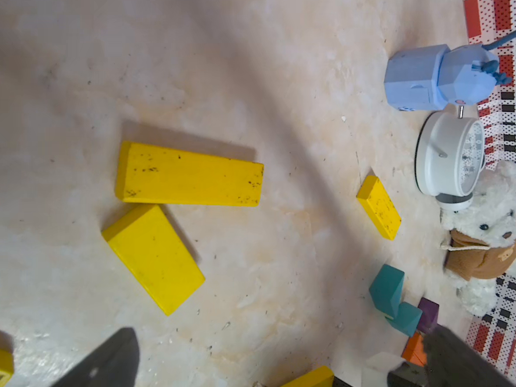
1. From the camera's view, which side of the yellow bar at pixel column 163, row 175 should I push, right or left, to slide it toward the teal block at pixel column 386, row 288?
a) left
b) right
a
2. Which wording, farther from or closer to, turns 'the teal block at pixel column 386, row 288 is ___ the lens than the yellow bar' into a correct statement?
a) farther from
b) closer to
a
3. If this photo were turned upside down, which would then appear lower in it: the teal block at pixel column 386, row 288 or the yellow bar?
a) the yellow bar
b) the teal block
a
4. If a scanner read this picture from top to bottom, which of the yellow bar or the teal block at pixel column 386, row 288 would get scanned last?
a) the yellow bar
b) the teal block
b
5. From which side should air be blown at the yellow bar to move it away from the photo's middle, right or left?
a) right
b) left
a
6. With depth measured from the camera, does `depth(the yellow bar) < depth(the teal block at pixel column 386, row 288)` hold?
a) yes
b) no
a
